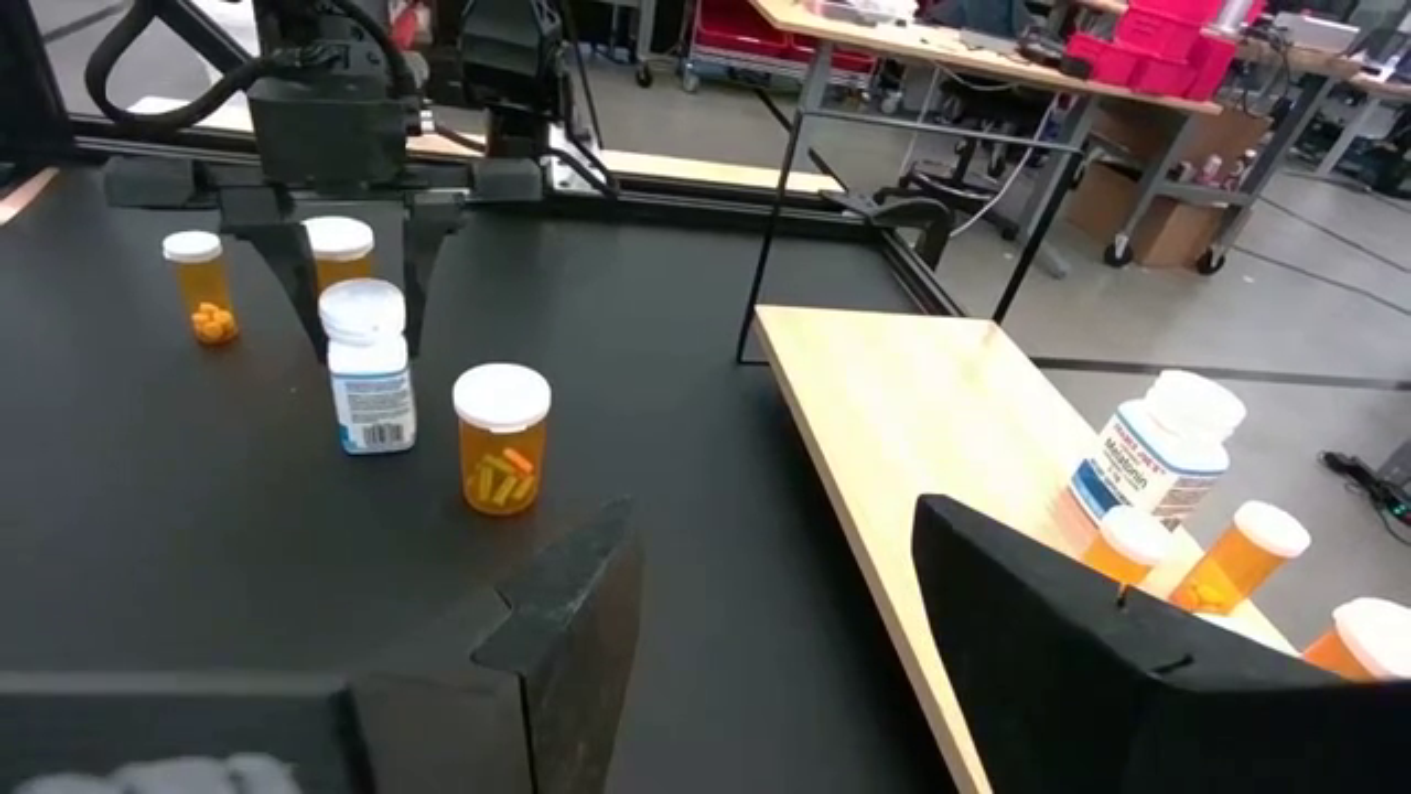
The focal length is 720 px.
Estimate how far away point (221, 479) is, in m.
0.349
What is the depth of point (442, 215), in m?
0.342
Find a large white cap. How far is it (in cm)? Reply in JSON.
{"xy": [1271, 528], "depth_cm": 30.7}
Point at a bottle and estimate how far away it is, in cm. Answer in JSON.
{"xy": [360, 305], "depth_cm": 34.2}
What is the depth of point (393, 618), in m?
0.309
